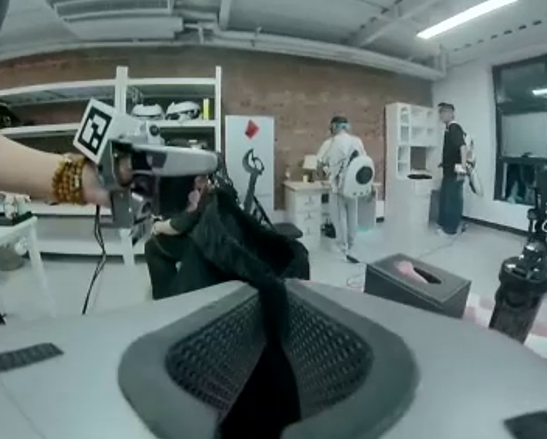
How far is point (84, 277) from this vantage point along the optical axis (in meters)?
1.898

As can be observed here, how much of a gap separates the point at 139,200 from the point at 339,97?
345.8 centimetres

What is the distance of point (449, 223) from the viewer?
2990mm

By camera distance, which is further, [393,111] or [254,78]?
[393,111]

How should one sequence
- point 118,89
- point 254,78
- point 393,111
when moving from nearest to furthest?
point 118,89
point 254,78
point 393,111

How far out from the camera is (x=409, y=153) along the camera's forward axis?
10.727 ft

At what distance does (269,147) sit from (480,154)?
339.0 cm

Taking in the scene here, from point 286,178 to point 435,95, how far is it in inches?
126.22

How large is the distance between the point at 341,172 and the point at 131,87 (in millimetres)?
2368

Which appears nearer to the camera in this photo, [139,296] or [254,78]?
[139,296]

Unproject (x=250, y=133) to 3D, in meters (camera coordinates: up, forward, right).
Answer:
(0.884, 2.295, -0.239)

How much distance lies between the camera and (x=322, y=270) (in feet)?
8.195

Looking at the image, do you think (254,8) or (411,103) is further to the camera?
(411,103)

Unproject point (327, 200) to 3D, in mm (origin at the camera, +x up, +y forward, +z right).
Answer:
(246, 3087, 715)

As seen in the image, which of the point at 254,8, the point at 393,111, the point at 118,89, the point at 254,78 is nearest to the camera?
the point at 118,89

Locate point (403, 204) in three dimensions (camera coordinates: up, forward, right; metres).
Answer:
(0.160, 3.298, 1.962)

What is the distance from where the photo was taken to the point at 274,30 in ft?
8.338

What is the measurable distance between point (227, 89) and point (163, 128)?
1.091m

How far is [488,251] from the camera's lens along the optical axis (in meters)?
2.315

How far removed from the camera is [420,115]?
124.55 inches

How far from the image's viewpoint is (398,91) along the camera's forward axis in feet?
10.656

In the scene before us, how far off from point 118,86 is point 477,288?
3868 mm

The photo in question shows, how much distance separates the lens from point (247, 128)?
7.468 feet
